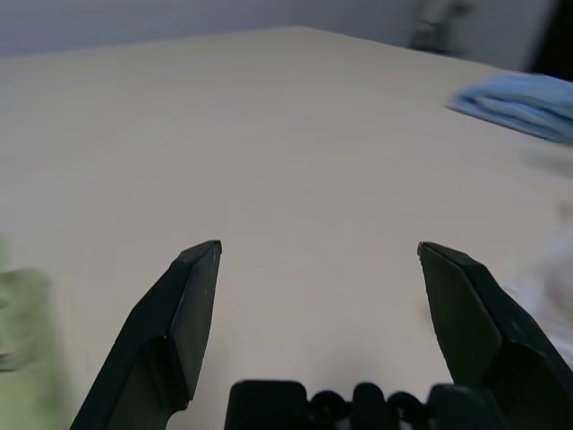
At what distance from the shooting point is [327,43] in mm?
936

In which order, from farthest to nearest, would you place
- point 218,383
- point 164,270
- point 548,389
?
point 164,270 > point 218,383 > point 548,389

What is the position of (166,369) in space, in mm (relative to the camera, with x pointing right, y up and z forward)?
(-27, -33, 78)

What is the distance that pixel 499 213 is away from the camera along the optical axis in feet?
1.018

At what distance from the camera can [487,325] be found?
0.077 m

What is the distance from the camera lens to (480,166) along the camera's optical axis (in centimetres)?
38.7

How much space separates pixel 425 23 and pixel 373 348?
1633mm

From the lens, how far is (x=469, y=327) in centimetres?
8.5

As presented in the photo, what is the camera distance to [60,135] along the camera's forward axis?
45.1 cm

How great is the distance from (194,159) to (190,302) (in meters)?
0.331

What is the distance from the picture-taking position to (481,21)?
1.471m

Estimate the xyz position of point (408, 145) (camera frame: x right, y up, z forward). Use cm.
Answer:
(15.1, 9.3, 43.2)

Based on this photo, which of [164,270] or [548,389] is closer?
[548,389]

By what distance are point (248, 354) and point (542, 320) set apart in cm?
18.0

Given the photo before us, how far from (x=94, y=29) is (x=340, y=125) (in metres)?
0.693

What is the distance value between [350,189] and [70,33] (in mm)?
809

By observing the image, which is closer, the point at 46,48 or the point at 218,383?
the point at 218,383

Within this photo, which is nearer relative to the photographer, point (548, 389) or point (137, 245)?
point (548, 389)

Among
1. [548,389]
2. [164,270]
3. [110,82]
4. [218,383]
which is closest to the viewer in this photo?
[548,389]

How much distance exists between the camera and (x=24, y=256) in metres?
0.267

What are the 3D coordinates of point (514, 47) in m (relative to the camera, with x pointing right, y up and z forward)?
(0.934, 0.710, 1.415)

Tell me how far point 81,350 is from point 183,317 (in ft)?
0.528

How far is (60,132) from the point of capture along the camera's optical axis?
0.462 meters
